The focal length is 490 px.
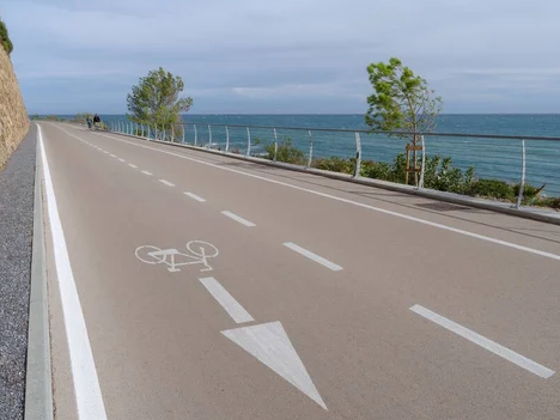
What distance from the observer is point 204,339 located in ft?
13.4

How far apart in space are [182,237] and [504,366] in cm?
490

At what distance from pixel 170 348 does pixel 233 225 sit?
434 cm

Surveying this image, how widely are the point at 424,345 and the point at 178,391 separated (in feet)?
6.46

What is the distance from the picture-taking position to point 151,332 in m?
4.22

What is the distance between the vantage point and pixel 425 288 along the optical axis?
5212mm

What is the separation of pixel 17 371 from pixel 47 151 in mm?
22442

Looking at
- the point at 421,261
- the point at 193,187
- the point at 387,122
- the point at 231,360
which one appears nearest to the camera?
the point at 231,360

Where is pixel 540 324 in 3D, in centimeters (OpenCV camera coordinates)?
(228, 100, 434)

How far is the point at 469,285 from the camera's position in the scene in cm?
532

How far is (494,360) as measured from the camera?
3735 millimetres

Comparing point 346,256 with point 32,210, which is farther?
point 32,210

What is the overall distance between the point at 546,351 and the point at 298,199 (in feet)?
24.0

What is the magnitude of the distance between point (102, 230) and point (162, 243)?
1429 mm

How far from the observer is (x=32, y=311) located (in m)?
4.30

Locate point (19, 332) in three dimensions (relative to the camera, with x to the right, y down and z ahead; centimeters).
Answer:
(-212, 99, 392)

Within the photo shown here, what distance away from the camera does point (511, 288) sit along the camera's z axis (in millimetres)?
5217

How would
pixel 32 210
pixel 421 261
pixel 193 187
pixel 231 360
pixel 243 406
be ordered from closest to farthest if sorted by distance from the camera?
pixel 243 406, pixel 231 360, pixel 421 261, pixel 32 210, pixel 193 187

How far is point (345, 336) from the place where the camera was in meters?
4.12

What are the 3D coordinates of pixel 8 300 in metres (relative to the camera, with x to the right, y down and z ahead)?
(-2.56, 0.86, 4.53)

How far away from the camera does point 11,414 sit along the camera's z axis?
2882mm

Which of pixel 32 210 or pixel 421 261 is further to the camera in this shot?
pixel 32 210

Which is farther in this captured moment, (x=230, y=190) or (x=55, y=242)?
(x=230, y=190)
